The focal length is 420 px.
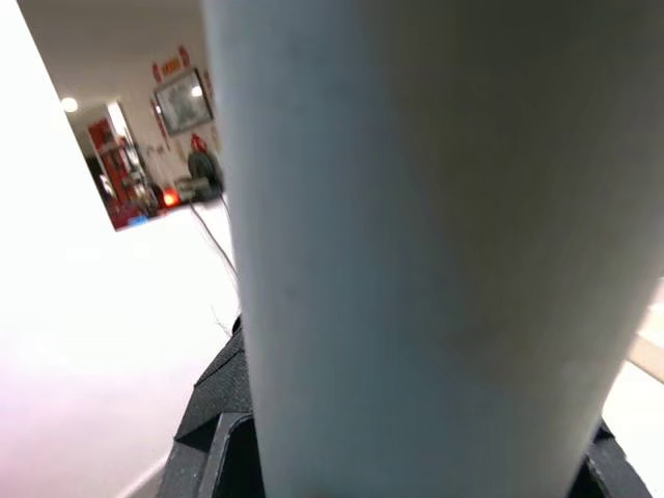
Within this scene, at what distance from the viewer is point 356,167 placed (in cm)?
4.2

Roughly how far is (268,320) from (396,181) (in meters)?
0.026

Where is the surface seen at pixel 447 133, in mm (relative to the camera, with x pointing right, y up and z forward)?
(11, 10, 39)

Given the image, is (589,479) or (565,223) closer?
(565,223)

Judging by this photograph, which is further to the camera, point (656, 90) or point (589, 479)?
point (589, 479)

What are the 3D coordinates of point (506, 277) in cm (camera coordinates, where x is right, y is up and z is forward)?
(1.9, -0.3, 4.3)

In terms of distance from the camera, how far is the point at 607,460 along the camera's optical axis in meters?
0.063

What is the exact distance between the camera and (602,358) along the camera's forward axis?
53mm

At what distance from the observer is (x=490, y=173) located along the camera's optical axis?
0.039 m

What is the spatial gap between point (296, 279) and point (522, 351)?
0.027m

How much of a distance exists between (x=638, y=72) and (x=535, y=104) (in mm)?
10

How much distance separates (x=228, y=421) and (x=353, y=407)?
0.075 feet

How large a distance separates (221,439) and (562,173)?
0.189ft

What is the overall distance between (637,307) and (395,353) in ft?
0.103

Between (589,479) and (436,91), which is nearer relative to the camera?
(436,91)

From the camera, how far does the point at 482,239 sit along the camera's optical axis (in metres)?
0.042

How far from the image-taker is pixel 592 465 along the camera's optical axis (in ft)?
0.206

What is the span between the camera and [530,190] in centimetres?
4.0

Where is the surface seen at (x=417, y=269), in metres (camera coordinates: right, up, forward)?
(0.009, -0.002, 0.044)

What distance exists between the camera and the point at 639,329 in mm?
57

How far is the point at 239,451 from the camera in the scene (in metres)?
0.064
